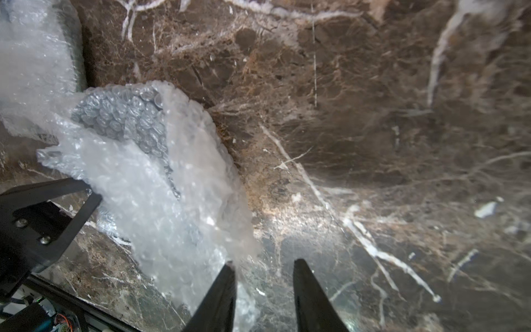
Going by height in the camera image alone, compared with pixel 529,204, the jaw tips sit lower.
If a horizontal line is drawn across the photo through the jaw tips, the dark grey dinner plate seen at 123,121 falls above it.
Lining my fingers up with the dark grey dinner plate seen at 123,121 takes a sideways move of 11 centimetres left.
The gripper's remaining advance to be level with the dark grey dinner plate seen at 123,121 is 7 centimetres.
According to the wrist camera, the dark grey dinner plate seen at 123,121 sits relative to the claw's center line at 5 centimetres up.
